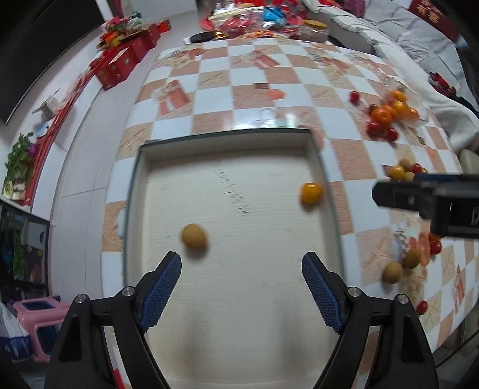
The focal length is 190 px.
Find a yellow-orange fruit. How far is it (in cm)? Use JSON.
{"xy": [311, 193], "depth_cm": 17.9}
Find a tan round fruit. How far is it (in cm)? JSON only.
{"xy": [194, 236], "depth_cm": 16.5}
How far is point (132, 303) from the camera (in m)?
0.065
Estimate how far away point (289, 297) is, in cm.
16.3
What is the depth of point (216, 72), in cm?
28.9
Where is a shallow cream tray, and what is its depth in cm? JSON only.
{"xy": [227, 140], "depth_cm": 20.2}
